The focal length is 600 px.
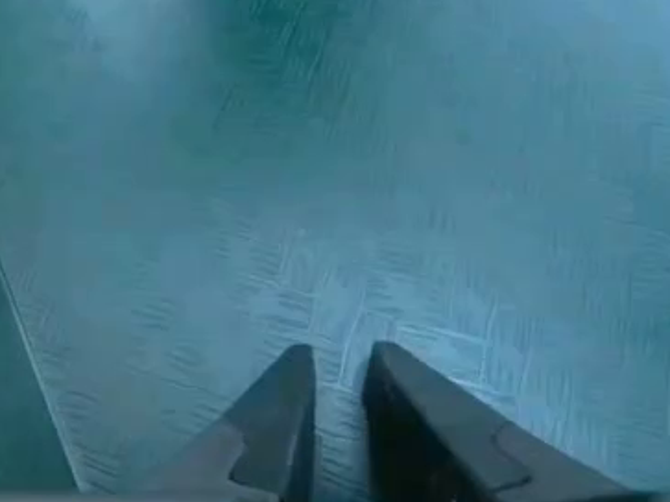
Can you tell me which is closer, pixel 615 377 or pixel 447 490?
pixel 447 490

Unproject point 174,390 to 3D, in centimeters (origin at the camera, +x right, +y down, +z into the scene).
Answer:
(-2.7, 2.4, 9.8)

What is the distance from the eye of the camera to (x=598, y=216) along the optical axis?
0.113m

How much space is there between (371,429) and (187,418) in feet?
0.100

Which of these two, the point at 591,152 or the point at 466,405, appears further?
the point at 591,152

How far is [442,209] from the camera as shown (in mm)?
112

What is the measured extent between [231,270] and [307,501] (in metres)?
0.041

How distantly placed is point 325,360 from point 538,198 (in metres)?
0.050

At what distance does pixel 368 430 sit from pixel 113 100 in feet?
0.269

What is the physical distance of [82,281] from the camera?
106mm

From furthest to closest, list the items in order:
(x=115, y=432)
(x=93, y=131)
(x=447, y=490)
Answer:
(x=93, y=131) > (x=115, y=432) > (x=447, y=490)

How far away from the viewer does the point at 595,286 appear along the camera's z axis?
10.7 centimetres

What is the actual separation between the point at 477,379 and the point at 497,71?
0.207 ft

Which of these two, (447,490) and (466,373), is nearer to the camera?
(447,490)

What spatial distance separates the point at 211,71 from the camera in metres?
0.123

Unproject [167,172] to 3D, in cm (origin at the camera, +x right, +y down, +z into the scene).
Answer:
(-3.3, -1.5, 11.4)

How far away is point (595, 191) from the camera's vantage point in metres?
0.115

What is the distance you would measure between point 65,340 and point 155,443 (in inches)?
0.98

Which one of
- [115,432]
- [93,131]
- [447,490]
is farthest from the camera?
[93,131]

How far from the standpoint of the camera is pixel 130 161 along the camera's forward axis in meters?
0.115

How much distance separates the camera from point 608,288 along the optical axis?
0.352 feet

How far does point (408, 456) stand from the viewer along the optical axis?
0.268 ft

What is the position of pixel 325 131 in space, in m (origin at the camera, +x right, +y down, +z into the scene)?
(-0.002, -0.023, 0.119)
